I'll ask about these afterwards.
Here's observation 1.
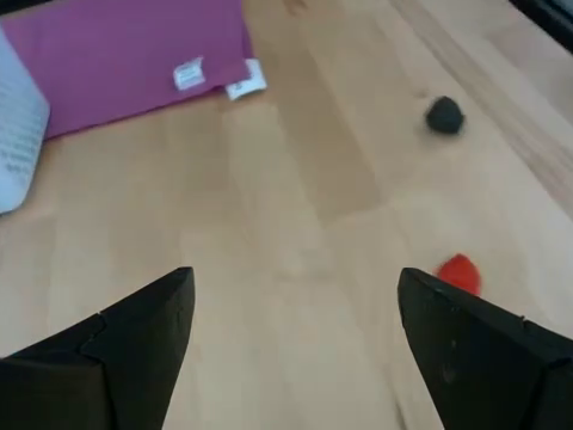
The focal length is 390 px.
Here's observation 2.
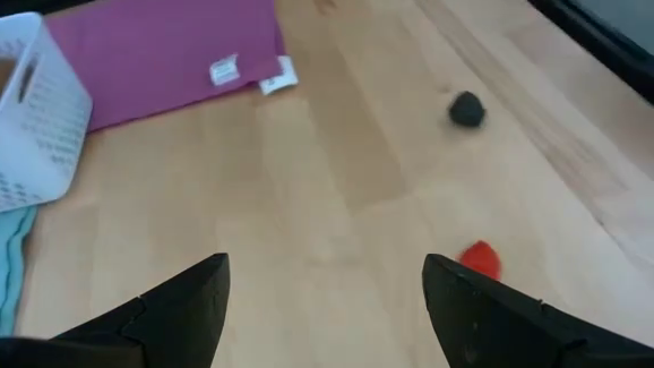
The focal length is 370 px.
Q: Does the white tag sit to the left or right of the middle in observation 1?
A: Left
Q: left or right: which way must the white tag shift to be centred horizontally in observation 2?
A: Right
